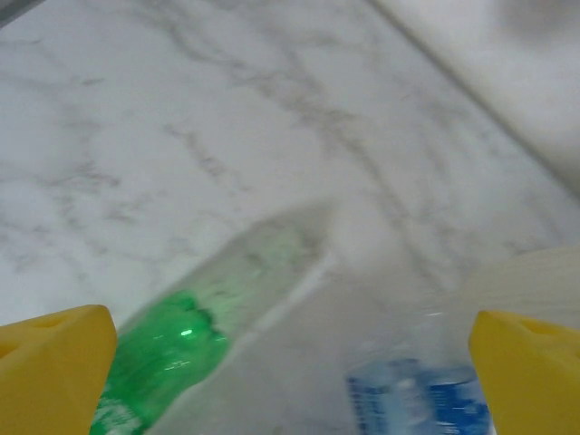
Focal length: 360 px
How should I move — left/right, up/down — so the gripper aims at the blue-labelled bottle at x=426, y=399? right 4.3 in; down 7.8 in
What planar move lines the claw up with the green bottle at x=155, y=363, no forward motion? left 3.3 in; down 4.4 in
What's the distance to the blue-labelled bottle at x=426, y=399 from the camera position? 11.3 in
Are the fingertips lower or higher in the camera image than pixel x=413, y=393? higher
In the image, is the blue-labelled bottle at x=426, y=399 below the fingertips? yes
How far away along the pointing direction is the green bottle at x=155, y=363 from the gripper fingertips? 2.8 in
